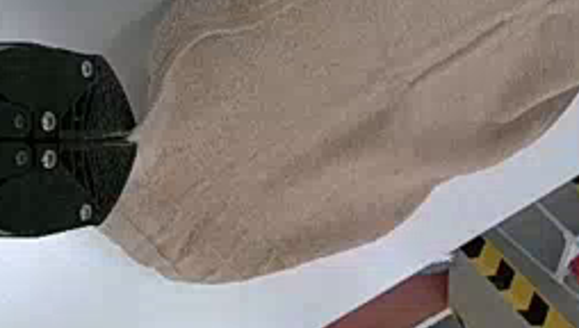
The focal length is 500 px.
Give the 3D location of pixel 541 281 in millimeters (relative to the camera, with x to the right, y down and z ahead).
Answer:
(1055, 490, 2065)

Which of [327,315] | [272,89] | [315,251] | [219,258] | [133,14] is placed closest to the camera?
[133,14]

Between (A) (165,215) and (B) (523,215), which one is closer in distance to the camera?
(A) (165,215)

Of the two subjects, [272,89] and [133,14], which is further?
[272,89]

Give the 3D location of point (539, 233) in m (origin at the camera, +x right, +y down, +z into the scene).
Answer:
(1.120, 0.311, 2.204)

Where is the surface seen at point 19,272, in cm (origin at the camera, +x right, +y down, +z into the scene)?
(-16.9, 6.8, 31.7)

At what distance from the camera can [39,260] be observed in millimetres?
318

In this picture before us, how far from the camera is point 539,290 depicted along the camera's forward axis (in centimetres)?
205.2

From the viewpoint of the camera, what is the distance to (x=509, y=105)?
42.6 centimetres

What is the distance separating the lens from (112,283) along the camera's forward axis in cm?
36.1

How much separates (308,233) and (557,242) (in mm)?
2124

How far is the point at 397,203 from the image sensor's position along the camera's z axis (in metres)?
0.43

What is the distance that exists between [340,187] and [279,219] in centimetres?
5.4

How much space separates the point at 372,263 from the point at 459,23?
261mm

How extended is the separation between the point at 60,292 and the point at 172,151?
130mm

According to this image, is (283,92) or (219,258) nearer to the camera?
(283,92)

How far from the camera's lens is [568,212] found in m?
2.25

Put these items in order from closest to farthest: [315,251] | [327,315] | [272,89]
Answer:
[272,89] → [315,251] → [327,315]

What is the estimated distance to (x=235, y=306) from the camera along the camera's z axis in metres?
0.45

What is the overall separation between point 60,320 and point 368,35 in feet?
0.96

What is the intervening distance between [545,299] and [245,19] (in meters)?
2.14

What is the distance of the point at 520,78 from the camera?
412 mm

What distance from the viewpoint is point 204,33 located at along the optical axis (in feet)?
0.89
